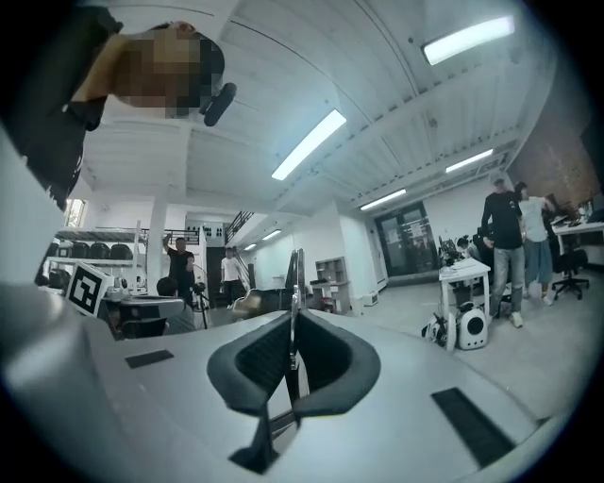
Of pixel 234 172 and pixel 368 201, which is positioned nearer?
pixel 234 172

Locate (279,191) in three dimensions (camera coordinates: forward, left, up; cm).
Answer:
(300.1, 44.8, 104.3)

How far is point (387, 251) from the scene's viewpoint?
4.633m

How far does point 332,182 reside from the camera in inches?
116.00

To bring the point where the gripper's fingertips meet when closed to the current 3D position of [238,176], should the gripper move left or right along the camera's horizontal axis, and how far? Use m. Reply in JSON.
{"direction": "left", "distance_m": 1.091}

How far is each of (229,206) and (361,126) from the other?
8.940 ft

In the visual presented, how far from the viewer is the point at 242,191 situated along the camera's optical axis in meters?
2.732

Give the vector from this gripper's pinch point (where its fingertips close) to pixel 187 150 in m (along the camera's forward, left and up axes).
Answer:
(1.223, 1.403, 1.157)

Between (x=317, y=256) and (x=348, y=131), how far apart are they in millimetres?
2992

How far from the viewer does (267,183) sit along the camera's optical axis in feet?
8.698

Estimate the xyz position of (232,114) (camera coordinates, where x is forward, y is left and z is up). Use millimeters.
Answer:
(1204, 758, 1392)

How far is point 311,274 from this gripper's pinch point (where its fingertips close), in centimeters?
406.6

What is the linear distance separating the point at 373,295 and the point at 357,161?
2.930 meters

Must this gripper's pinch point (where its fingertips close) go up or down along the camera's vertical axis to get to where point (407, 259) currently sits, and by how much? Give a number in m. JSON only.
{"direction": "down", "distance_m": 0.656}

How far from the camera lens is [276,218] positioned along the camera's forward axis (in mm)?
4267

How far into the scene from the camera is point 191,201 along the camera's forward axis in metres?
2.246

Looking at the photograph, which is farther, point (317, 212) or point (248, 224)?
point (248, 224)

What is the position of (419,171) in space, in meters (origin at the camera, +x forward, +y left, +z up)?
(2.566, -2.776, 1.578)

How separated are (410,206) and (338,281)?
357.2 cm

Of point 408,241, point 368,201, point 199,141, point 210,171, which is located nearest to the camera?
point 199,141

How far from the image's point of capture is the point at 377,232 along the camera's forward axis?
4.907 metres

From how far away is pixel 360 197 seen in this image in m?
3.766

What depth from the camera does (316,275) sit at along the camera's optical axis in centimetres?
388.5

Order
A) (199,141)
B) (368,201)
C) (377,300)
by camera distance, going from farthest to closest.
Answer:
(368,201)
(377,300)
(199,141)

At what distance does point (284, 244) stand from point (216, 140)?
400.9 centimetres

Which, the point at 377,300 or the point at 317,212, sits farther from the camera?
the point at 317,212

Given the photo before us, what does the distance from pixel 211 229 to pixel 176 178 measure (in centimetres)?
650.4
